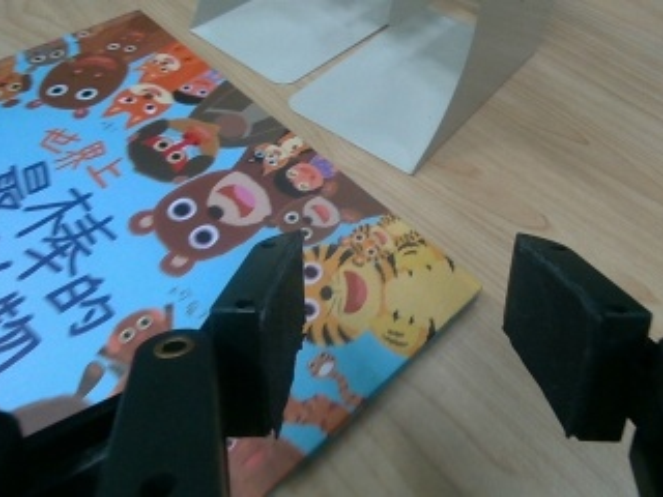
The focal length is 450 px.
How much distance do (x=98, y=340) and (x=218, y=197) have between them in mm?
71

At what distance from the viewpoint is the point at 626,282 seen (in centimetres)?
17.6

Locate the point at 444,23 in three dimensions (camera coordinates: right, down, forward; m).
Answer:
(0.074, -0.146, 0.288)

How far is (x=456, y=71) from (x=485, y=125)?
1.86 inches

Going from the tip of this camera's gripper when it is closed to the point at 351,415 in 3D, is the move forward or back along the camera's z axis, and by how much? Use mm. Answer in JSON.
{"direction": "forward", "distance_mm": 31}

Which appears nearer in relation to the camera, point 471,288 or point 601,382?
point 601,382

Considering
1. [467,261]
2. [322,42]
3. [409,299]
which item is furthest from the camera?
[322,42]

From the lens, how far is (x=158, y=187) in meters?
0.198

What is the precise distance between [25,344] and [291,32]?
0.223m

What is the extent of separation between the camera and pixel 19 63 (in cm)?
25.3

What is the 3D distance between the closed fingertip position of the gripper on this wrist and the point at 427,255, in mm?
67

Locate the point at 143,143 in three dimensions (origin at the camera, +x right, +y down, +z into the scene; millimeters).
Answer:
(-86, -48, 214)

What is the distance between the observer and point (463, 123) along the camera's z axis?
23.1 cm

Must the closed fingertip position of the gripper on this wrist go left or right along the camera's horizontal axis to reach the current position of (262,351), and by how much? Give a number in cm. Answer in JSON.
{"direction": "left", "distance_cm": 2.8}

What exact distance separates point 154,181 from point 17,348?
81mm

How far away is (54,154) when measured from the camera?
0.692 ft

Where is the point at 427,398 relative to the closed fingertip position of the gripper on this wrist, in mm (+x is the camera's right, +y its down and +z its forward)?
(17, 46, 42)

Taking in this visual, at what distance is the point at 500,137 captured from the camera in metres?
0.227

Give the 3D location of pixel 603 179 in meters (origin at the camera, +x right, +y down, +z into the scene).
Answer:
(0.132, -0.034, 0.209)

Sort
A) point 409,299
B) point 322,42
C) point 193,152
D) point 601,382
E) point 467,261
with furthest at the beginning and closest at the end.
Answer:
point 322,42, point 193,152, point 467,261, point 409,299, point 601,382

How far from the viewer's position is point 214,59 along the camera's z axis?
0.270 m

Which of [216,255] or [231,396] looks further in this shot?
[216,255]

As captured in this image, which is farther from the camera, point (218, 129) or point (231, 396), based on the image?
point (218, 129)

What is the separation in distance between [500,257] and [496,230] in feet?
0.046

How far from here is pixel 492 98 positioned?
0.804 feet

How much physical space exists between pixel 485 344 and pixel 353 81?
164 millimetres

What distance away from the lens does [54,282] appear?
0.564ft
